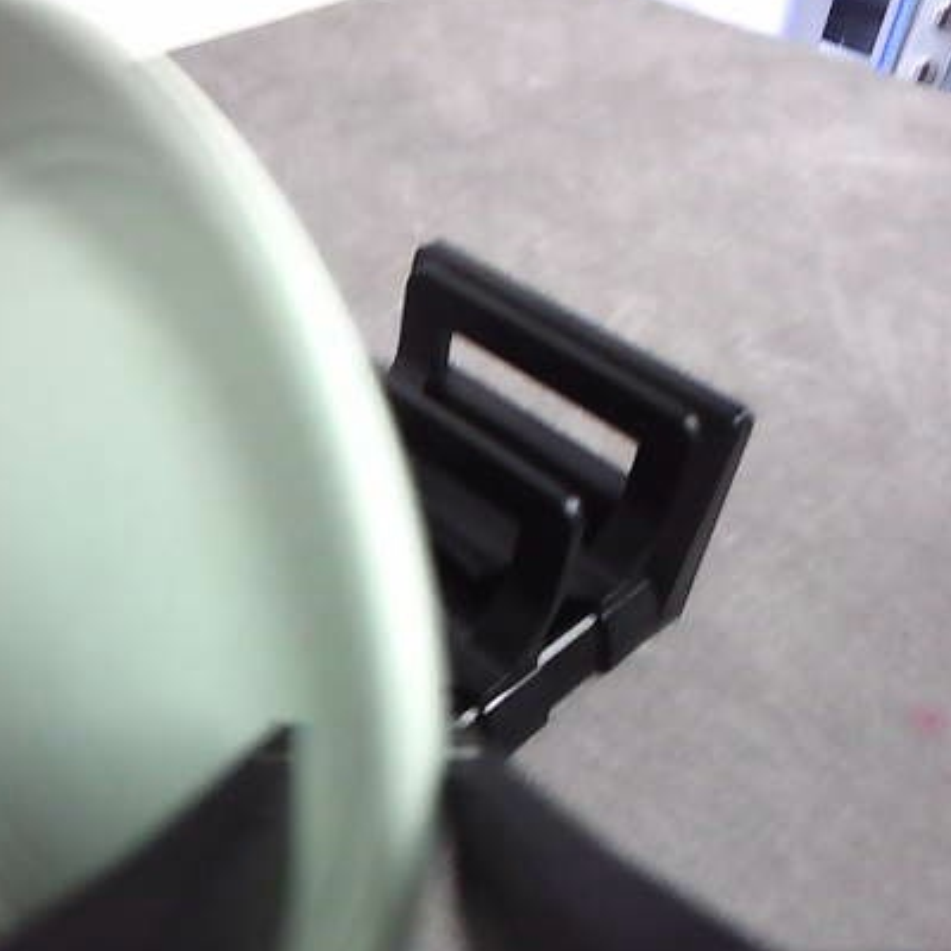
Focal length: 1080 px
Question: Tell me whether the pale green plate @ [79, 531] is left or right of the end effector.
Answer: Left.

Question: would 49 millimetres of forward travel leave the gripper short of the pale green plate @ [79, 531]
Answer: Nope.

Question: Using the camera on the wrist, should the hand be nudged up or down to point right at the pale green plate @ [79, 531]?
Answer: Up.

